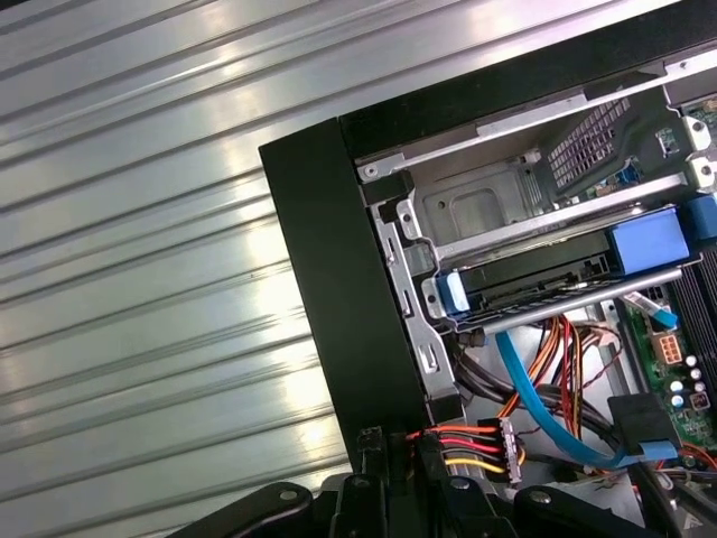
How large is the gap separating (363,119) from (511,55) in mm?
235

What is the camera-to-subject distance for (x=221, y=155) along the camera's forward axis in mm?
369

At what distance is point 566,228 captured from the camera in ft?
0.632

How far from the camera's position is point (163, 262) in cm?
37.0

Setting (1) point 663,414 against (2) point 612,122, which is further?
(2) point 612,122

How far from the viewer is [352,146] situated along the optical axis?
17.9 centimetres

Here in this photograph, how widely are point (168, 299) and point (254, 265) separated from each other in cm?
7.9

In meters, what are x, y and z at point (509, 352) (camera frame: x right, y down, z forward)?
(0.079, 0.041, 0.231)

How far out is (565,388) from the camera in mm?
262

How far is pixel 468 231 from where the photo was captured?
34.0cm

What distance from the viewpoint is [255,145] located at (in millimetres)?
366

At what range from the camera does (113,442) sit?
366mm

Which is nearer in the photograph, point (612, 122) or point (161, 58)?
point (612, 122)

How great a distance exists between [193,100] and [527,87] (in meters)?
0.296

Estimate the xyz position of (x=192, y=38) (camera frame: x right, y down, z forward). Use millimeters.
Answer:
(-141, -200, 373)

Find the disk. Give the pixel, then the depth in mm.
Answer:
(538, 279), 189 mm

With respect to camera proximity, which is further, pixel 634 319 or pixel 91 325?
pixel 91 325

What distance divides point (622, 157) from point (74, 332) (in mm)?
421
